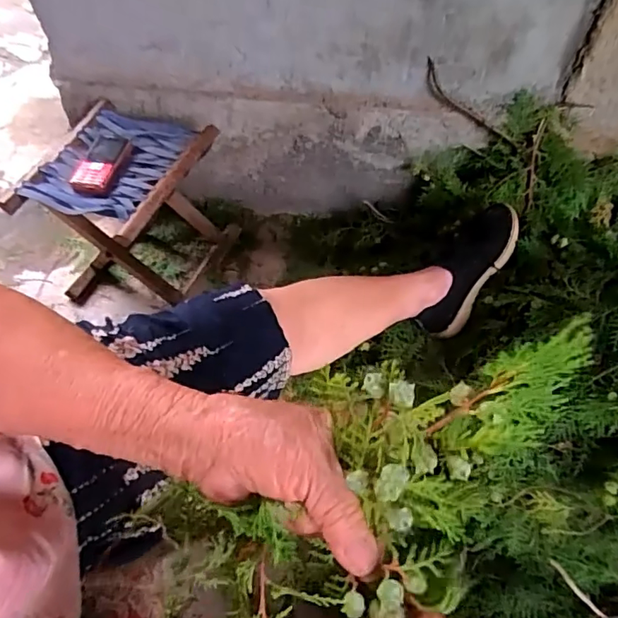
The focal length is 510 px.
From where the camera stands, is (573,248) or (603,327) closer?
(603,327)

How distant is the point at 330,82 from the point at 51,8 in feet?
1.46

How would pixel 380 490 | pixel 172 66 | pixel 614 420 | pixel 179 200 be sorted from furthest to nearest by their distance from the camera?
1. pixel 179 200
2. pixel 172 66
3. pixel 614 420
4. pixel 380 490

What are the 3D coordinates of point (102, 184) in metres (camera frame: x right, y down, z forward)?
(-0.306, -0.185, 0.760)

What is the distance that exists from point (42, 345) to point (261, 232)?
0.76 m

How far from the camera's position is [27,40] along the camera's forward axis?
1.41 meters

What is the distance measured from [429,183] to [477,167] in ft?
0.29

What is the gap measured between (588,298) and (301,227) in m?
0.54

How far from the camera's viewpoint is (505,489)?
61.7 centimetres

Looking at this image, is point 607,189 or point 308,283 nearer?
point 308,283

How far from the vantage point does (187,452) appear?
0.27 m

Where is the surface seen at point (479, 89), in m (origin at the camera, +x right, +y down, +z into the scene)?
(0.284, -0.366, 0.825)

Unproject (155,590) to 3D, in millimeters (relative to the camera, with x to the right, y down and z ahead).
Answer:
(-124, 229, 419)

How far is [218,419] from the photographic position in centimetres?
26.7

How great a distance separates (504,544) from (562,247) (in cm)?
44.2

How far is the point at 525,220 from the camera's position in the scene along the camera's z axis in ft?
2.59

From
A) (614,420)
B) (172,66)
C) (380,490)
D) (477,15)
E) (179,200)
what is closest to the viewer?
(380,490)

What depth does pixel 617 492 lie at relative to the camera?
1.798 feet

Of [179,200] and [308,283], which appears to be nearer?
[308,283]

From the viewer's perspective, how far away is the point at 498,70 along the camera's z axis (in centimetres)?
79.9

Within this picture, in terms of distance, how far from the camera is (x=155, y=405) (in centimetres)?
27.4

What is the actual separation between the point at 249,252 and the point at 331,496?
75.8cm

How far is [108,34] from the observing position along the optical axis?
2.654ft
